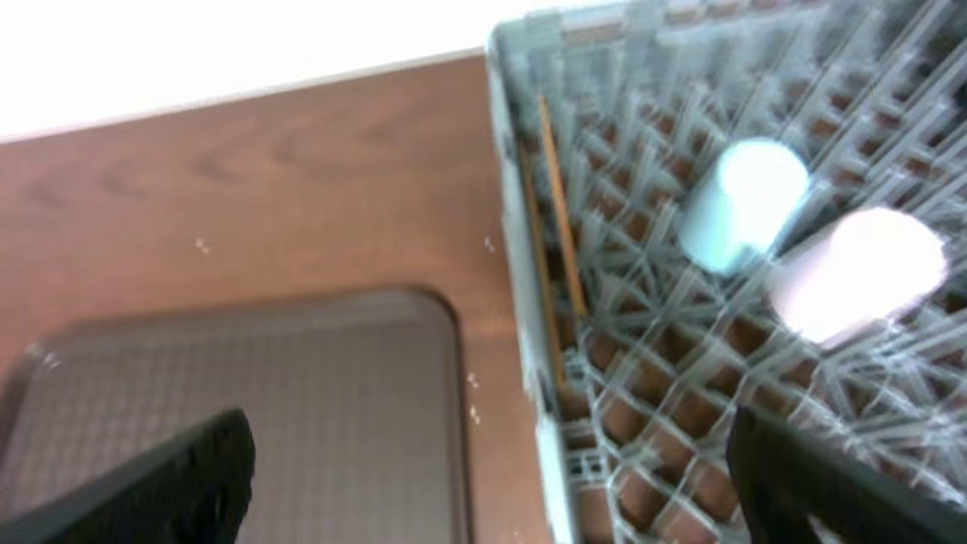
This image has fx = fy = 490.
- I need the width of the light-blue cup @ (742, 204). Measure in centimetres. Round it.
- 7 cm
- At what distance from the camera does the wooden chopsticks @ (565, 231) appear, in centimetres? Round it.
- 43 cm
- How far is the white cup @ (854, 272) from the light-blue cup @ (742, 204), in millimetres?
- 75 mm
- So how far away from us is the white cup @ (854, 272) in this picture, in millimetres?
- 295 mm
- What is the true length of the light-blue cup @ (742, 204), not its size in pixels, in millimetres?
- 102 mm
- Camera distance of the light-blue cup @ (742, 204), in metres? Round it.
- 0.32 m
